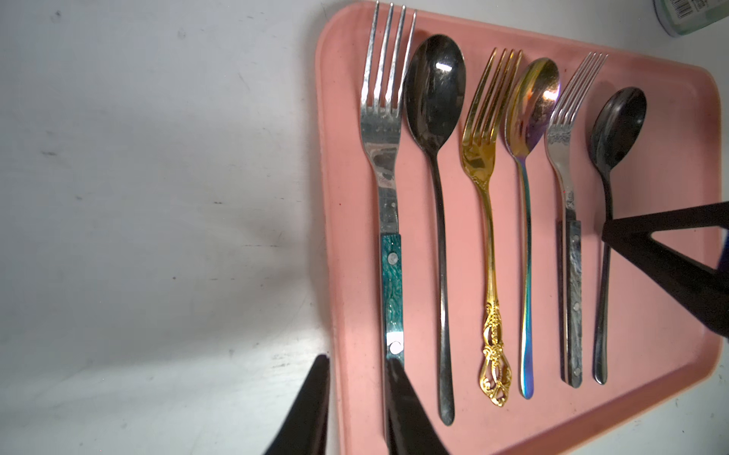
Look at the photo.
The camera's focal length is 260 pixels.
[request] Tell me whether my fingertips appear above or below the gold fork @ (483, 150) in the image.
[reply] below
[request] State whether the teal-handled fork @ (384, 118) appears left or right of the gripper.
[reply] right
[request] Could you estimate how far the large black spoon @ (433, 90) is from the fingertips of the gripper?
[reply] 0.131 metres
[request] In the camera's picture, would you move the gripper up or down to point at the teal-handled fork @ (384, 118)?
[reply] up
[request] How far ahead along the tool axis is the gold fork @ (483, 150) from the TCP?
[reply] 0.102 metres
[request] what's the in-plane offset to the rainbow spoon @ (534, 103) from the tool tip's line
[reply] right by 0.109 metres, then up by 0.078 metres
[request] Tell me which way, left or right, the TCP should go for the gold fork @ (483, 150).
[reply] right
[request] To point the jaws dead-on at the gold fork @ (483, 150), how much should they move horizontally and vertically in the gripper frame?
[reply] right by 0.079 metres, then up by 0.053 metres
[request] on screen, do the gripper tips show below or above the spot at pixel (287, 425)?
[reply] above
